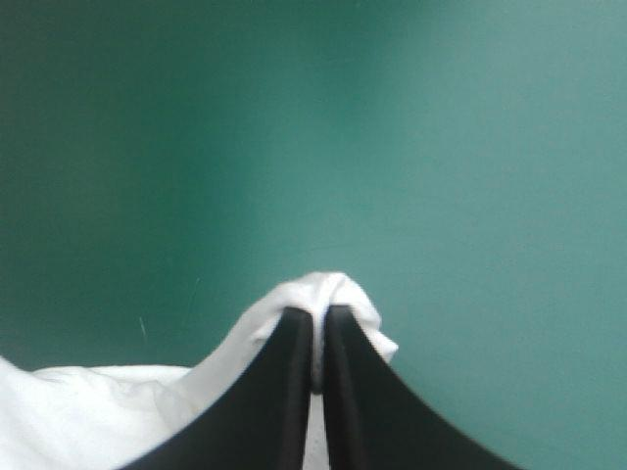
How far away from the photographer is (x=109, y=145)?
0.31 metres

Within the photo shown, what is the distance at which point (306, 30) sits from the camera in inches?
13.14

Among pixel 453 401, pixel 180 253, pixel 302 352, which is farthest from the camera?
pixel 180 253

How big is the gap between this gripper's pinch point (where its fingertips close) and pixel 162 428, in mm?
133

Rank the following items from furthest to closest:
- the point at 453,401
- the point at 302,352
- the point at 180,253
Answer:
the point at 180,253 > the point at 453,401 > the point at 302,352

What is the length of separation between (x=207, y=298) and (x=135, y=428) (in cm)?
6.9

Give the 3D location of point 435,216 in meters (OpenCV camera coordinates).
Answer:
(0.067, 0.003, 0.264)

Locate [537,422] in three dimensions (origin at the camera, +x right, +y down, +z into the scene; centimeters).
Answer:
(10.0, 9.4, 21.7)

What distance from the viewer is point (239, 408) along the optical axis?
0.07 metres

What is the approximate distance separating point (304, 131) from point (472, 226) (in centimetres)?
11.4

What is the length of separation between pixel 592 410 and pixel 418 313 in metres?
0.08

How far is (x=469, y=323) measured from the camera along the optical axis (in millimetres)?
238

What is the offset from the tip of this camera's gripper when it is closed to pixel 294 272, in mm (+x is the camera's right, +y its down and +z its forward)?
(-11, 1, 138)

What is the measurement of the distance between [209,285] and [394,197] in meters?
0.11

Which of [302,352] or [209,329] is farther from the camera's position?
[209,329]

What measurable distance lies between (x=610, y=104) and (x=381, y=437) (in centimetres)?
28.5

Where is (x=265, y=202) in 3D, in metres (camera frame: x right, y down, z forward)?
(-0.027, -0.006, 0.280)

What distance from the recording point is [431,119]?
29.1 cm

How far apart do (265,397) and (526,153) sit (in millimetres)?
242

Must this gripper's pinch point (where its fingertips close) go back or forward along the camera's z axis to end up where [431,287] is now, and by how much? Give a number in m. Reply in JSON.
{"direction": "forward", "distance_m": 0.126}

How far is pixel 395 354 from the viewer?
0.24m

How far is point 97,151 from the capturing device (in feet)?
1.02

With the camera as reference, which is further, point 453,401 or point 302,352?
point 453,401

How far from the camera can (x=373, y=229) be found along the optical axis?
265mm

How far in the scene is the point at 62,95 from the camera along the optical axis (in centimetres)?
33.4

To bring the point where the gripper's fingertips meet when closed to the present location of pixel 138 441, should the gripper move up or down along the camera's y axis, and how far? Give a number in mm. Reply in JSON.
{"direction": "down", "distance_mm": 69}

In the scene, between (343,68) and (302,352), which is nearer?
(302,352)
